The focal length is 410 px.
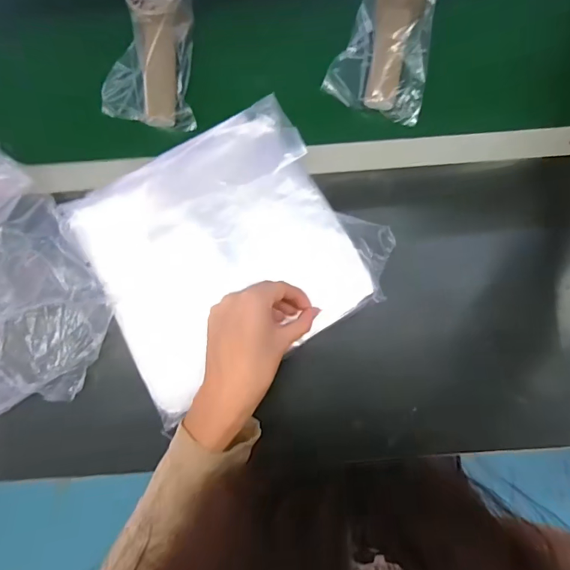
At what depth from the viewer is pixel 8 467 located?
19.31 inches

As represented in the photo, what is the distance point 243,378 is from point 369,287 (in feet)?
0.57

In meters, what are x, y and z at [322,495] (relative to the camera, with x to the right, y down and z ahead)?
(0.031, 0.168, 0.339)

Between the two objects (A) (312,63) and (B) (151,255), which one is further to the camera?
(A) (312,63)

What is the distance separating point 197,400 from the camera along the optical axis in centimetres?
35.4

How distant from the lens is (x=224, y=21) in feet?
1.57

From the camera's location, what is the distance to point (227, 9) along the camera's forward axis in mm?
475

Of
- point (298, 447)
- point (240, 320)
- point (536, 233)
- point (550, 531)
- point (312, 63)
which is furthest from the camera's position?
point (312, 63)

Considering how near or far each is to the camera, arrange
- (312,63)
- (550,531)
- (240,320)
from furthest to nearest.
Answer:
(312,63) → (240,320) → (550,531)

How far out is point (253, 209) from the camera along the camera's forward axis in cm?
41.9

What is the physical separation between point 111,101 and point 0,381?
32.2 cm

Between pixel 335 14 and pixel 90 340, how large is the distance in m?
0.48

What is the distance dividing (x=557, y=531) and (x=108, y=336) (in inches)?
16.42

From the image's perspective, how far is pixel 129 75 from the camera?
0.46m

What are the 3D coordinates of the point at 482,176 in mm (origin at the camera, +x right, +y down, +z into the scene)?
(230, -127, 460)

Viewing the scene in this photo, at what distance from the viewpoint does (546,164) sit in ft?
1.42

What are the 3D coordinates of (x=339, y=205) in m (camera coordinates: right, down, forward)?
(0.064, -0.094, 0.476)

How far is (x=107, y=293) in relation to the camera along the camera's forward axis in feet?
1.45

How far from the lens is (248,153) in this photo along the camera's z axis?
42.2cm

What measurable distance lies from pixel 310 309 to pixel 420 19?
32.4cm

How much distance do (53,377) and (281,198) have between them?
305 millimetres

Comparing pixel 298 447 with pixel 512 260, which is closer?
pixel 298 447

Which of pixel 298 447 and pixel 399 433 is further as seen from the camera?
pixel 399 433
